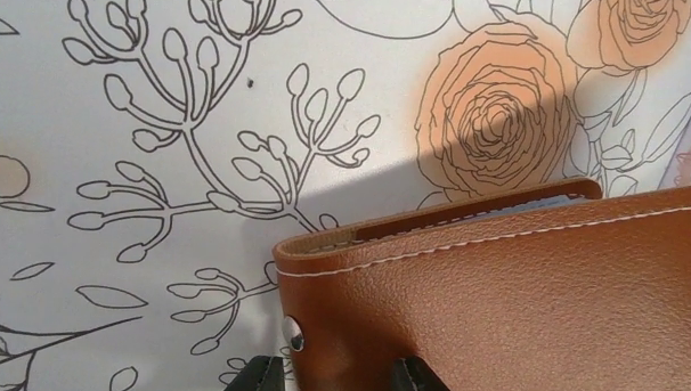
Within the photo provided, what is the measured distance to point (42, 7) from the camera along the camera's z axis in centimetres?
6.9

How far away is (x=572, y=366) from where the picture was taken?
9.3 centimetres

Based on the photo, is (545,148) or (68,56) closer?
(68,56)

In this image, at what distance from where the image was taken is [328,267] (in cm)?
8.6

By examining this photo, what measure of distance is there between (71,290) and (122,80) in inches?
1.43

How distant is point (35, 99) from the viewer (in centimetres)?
7.2

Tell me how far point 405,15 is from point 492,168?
0.120 ft

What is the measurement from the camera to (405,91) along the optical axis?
9.2cm

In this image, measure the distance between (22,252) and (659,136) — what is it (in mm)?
135

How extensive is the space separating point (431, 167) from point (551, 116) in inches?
1.16

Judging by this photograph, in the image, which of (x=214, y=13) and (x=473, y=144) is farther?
(x=473, y=144)

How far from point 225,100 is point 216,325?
0.042 m

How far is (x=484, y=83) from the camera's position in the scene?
9.8cm

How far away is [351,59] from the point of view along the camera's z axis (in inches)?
3.43

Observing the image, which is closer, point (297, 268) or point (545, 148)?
point (297, 268)

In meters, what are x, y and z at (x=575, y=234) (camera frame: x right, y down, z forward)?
(0.040, 0.007, 0.088)

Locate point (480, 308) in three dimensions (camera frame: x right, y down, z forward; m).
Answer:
(0.024, 0.021, 0.090)

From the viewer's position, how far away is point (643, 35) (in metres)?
0.109

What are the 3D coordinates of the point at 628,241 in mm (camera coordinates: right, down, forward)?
(50, 8, 88)

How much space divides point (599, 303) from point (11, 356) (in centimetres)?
10.3

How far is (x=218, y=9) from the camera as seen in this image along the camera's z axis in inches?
3.04
